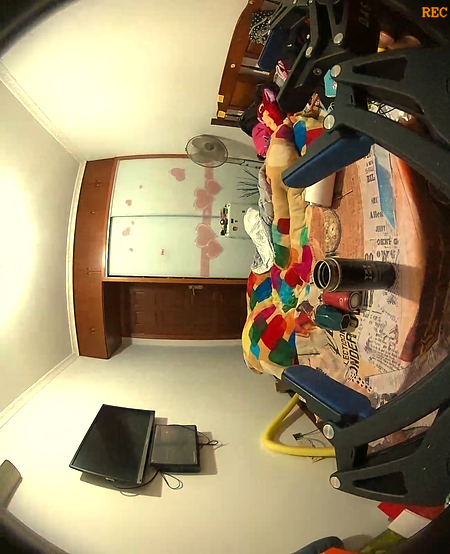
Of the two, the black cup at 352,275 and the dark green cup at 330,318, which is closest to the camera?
the black cup
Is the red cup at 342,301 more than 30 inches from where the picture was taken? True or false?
false
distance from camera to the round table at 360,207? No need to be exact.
17 inches
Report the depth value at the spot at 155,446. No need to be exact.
37 inches
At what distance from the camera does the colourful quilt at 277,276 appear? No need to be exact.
44 inches
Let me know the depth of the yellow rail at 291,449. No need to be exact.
37 inches
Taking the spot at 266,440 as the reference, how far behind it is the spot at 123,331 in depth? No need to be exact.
72 inches
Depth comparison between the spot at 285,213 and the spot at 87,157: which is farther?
the spot at 87,157
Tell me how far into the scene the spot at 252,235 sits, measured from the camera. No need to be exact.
54 inches
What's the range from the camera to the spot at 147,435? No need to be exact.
40 inches
